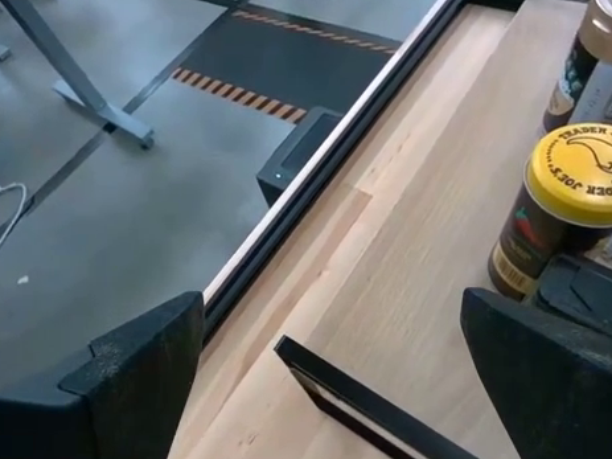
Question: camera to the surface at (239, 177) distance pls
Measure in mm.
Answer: 1587

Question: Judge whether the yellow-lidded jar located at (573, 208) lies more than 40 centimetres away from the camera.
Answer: No

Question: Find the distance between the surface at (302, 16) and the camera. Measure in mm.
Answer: 2041

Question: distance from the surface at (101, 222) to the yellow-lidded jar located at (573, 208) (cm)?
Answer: 168.3

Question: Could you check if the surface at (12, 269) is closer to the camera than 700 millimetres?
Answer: No

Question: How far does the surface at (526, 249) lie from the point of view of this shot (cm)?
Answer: 21.5

